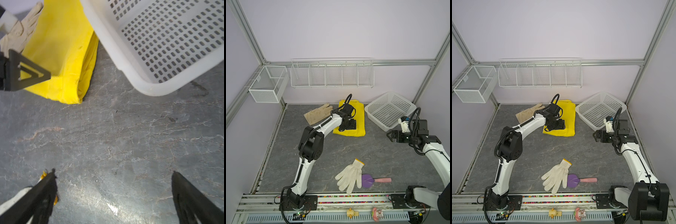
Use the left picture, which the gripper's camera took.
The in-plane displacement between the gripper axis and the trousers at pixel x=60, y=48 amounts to 13.0 centimetres left and 7.7 centimetres up.
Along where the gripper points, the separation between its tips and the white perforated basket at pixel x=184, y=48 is 20.8 centimetres.
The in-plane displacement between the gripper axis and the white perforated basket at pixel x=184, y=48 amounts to 14.0 centimetres right and 7.9 centimetres up.
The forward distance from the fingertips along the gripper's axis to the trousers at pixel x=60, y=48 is 28.0 centimetres.
